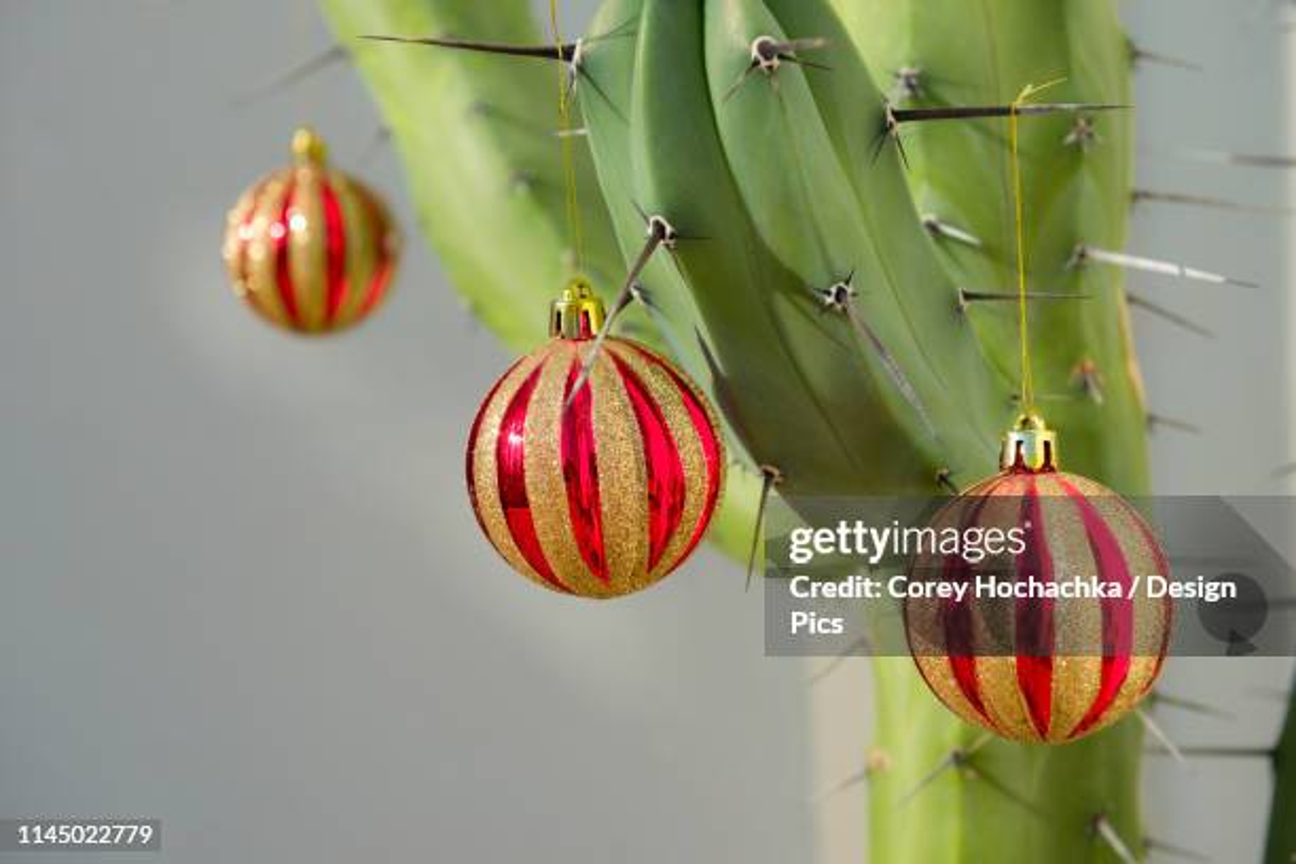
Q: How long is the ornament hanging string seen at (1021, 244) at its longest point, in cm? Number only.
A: 7.7
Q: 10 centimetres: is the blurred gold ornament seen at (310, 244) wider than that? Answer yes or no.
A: no
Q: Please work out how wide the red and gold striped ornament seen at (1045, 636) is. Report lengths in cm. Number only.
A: 5.6
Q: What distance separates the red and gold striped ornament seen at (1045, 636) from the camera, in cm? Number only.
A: 55.7
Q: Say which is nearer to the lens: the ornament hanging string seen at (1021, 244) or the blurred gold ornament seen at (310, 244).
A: ornament hanging string
